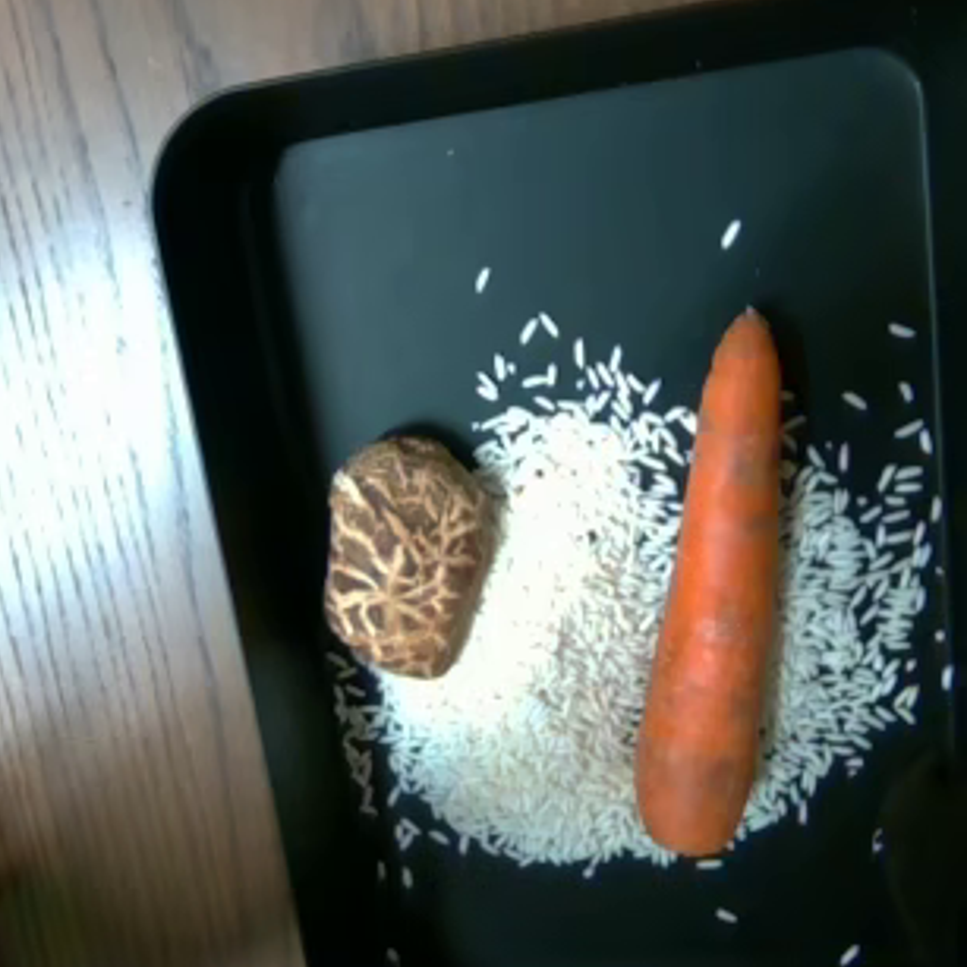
A puck slides from the carrot horizontally toward the left border of the image. Will it go over the image's central vertical line?
Answer: yes
Would tapping the carrot from the right move it closer to the middle of the image?
Answer: yes
